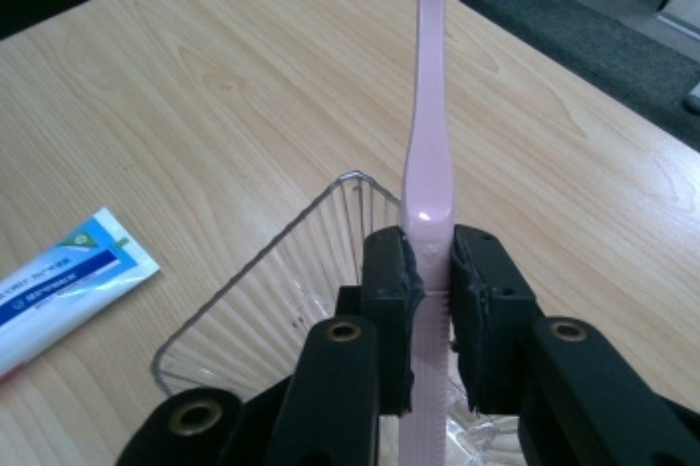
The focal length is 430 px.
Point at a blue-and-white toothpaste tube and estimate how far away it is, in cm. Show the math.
Position in the image: (88, 270)
Endpoints: (19, 270), (64, 333)
Apparent size = √((64 − 19)² + (333 − 270)²) = 77 px
True size ≈ 4.3 cm
Distance = focal length × true size / apparent size = 430 × 4.3 / 77 = 24.0 cm
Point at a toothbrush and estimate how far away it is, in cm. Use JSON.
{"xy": [429, 427], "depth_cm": 10.2}
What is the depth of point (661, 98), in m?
1.12
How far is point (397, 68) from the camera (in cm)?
33.0
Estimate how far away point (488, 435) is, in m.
0.21
